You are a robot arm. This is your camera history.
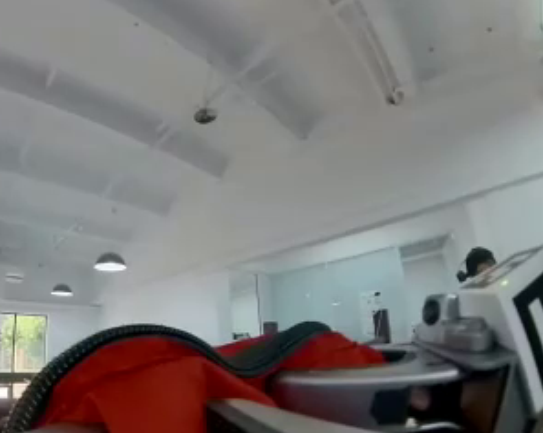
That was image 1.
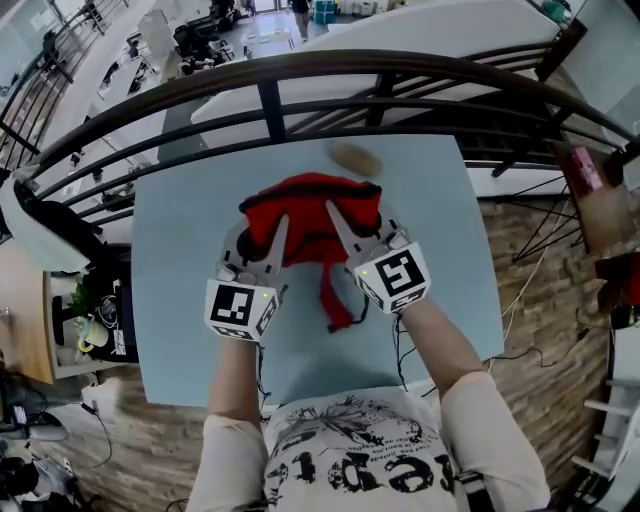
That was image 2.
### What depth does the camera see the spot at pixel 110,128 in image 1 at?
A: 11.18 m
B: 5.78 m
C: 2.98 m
C

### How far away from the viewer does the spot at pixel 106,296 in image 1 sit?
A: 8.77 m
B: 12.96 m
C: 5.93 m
C

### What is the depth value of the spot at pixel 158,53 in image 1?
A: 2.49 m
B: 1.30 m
A

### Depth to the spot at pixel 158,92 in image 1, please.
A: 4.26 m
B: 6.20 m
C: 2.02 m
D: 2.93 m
D

